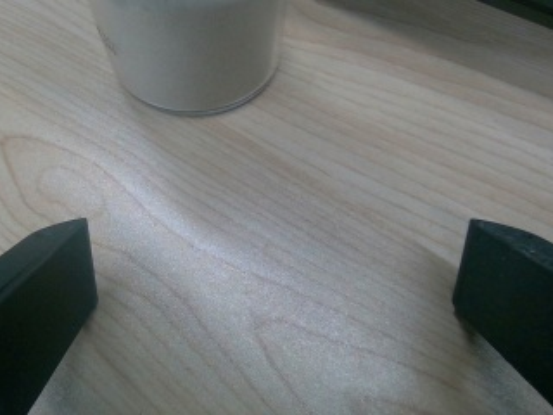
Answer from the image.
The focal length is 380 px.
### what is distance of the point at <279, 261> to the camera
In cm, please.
8.6

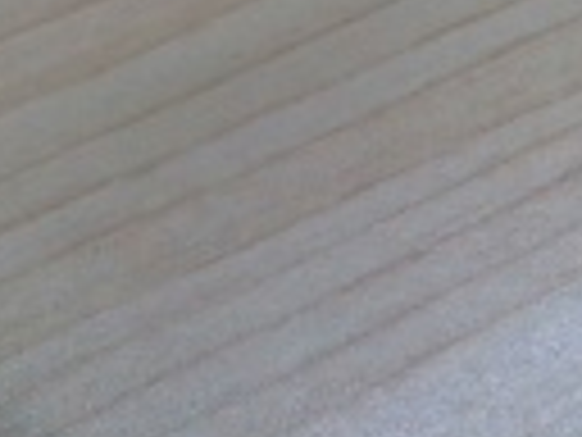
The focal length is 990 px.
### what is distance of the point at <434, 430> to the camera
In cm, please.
9.0

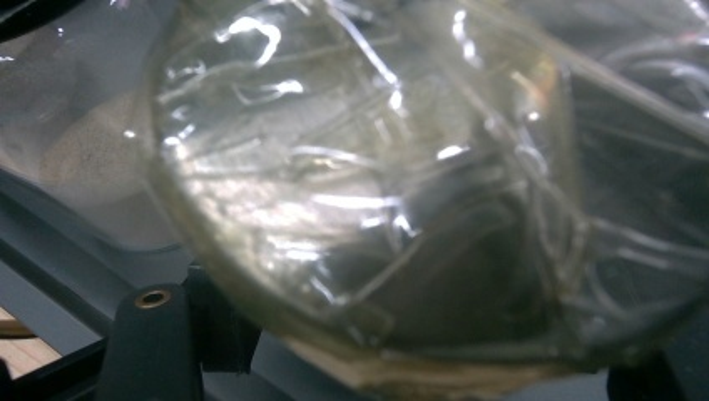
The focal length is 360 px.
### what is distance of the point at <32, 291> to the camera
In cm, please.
10.8

